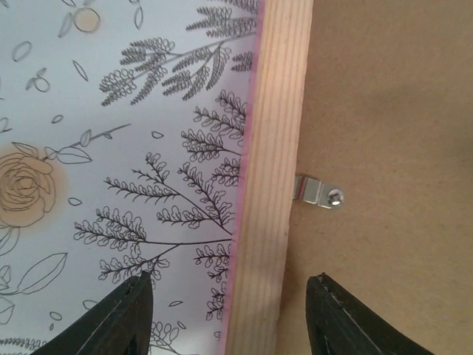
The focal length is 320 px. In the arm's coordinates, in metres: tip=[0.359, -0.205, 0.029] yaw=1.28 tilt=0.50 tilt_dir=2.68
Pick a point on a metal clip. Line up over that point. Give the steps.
Metal clip: pixel (320, 194)
Spot straight below the gripper: (228, 289)
Error right in the image ≈ 0.031 m
Error up in the image ≈ 0.028 m
Image right, in the arm's axes = (cos(yaw), sin(yaw)) = (cos(1.28), sin(1.28)) = (0.287, 0.958)
Image up, in the arm's axes = (-sin(yaw), cos(yaw)) = (-0.958, 0.287)
Move = error right × image right + error up × image up = 0.031 × (0.287, 0.958) + 0.028 × (-0.958, 0.287) = (-0.018, 0.038) m
New position = tip + move = (0.359, -0.205) + (-0.018, 0.038) = (0.341, -0.167) m
Distance to move = √((-0.018)² + 0.038²) = 0.042 m
Lined up before the move (within 0.02 m)? 0.042 ≥ 0.02, so no
